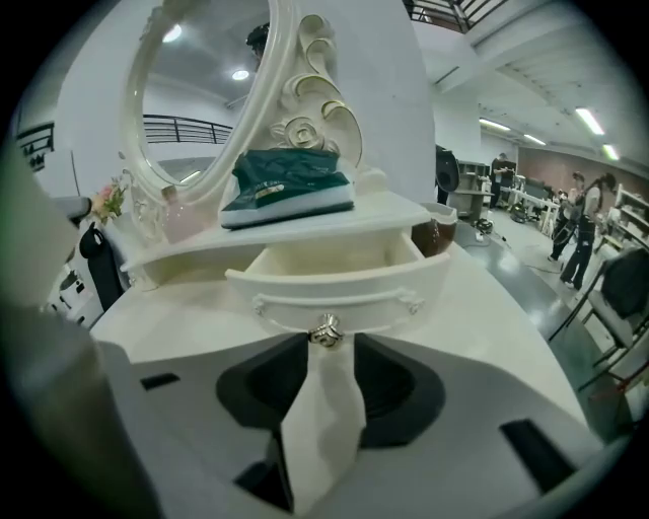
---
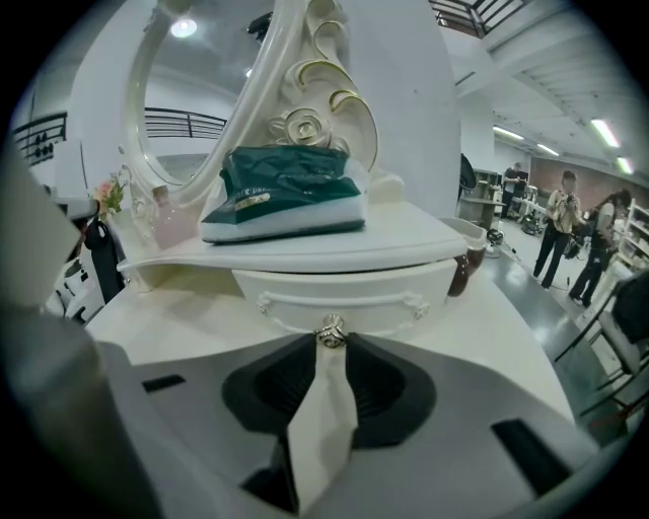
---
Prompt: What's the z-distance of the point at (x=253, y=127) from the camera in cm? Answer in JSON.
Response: {"result_cm": 15.4}

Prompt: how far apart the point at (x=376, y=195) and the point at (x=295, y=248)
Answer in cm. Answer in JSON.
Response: {"result_cm": 14.2}

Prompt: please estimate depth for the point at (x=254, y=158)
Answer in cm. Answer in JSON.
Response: {"result_cm": 12.0}

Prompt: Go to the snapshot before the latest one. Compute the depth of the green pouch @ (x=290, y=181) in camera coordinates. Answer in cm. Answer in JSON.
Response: {"result_cm": 14.2}

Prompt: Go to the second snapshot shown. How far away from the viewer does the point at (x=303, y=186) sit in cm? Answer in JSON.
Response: {"result_cm": 10.9}

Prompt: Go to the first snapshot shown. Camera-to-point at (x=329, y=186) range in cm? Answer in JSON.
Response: {"result_cm": 14.0}

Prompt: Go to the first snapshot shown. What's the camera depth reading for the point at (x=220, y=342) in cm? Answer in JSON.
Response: {"result_cm": 14.3}

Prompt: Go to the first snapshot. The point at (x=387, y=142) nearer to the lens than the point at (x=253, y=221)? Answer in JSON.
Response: {"result": false}

